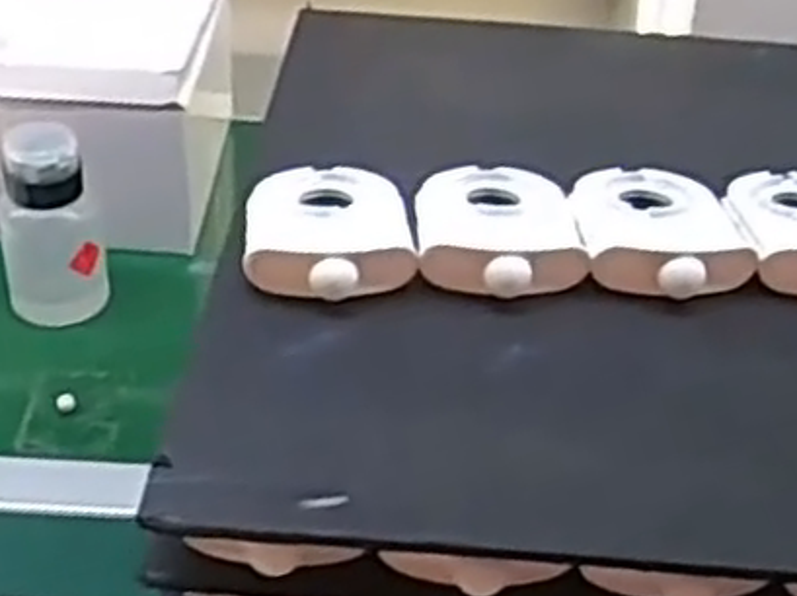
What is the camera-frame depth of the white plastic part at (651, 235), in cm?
48.6
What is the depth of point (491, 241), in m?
0.473
